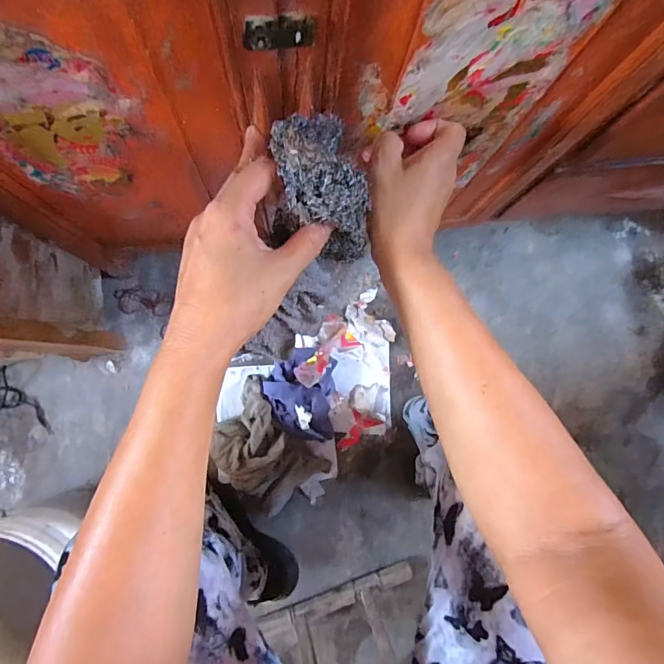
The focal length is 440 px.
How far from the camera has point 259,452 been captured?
78.0cm

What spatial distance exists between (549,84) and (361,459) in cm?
63.6

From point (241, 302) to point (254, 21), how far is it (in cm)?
15.6

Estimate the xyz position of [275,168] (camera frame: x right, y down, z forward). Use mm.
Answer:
(-37, -107, 293)

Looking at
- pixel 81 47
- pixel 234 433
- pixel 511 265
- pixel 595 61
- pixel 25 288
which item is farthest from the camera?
pixel 511 265

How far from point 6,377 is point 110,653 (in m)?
0.704

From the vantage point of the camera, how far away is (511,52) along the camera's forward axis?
0.993 ft

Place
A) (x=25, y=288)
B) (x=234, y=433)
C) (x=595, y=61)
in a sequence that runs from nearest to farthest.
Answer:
(x=595, y=61) → (x=25, y=288) → (x=234, y=433)

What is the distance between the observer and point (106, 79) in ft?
0.946

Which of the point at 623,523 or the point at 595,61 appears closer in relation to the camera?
the point at 623,523

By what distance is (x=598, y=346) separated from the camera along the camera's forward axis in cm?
86.7

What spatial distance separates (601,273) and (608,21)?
0.672 m

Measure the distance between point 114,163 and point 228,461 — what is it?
510 mm

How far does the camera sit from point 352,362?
82.1 centimetres

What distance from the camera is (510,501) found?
295 millimetres

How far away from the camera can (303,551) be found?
0.773m

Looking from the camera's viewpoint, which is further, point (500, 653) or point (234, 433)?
point (234, 433)

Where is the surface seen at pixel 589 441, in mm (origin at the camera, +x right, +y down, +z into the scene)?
(509, 216, 882)

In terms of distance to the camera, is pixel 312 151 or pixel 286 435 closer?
pixel 312 151

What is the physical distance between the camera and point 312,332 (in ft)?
1.160

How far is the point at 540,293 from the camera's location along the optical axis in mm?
860

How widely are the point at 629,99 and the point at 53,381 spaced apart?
895 millimetres

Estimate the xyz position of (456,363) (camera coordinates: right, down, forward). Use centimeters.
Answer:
(8.8, 2.3, 31.7)
